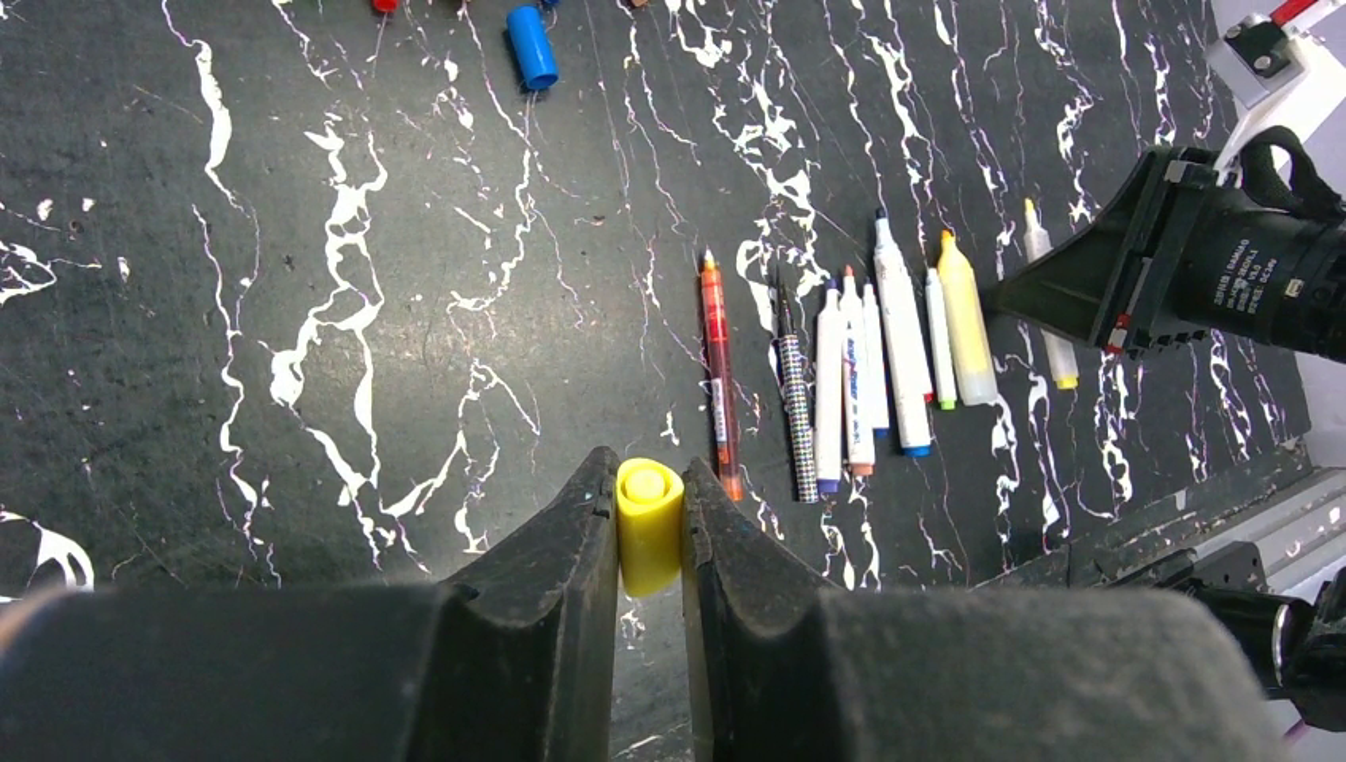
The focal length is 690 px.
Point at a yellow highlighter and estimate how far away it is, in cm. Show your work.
Position in the image: (973, 369)
Edge pixels: (950, 233), (980, 403)
Size in pixels = sqrt((980 - 950)^2 + (403 - 233)^2) = 173 px
True size ≈ 10.1 cm
Distance from the camera = focal length * true size / size in pixels = 690 * 10.1 / 173 = 40.3 cm
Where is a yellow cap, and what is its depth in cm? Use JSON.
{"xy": [646, 480], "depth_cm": 12.5}
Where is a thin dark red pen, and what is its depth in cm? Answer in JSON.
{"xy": [713, 286], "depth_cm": 33.0}
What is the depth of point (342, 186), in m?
0.270
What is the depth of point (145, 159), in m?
0.242
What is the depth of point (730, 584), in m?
0.078
